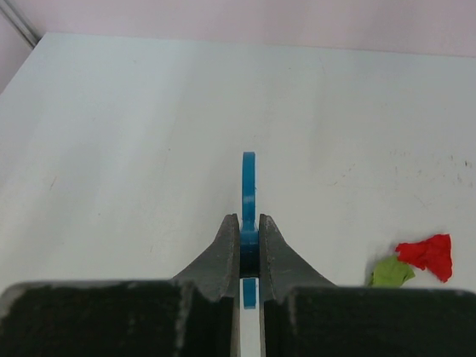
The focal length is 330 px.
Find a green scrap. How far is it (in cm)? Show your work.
Location: (391, 273)
Opposite edges: (373, 270), (413, 272)
Apparent size = √((413 - 373)² + (272 - 270)²) = 40 px
True size ≈ 5.3 cm
Depth = focal length · true size / apparent size = 330 · 5.3 / 40 = 43.7 cm
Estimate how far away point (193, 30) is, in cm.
70.6
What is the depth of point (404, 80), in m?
0.599
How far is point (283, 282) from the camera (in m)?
0.077
